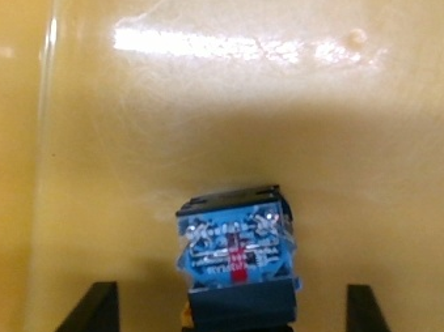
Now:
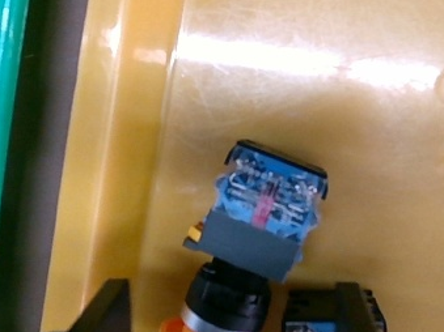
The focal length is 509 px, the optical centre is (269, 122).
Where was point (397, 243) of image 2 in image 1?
[312, 135]
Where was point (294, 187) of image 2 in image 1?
moved
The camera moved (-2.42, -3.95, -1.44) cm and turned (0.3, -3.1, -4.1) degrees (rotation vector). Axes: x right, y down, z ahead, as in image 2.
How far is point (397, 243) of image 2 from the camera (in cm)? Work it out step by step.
In image 1: (312, 135)
Lens distortion: small
With the camera's turn undone = (312, 135) rotated by (-0.3, 3.1, 4.1) degrees = (339, 142)
Parallax in y = 142 - 243 = -101 px
Pixels from centre = 142 - 122 = 20 px
Depth = (focal length * move down - pixels from centre * move ahead) / parallax = (509 * (-3.95) - 20 * (-1.44)) / (-101) = (-2010.55 - (-28.8)) / (-101) = -1981.75 / (-101) = 19.6 cm
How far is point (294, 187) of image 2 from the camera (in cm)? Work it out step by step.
In image 1: it moved, so can't triangulate
Depth by eye ~ 16.9 cm
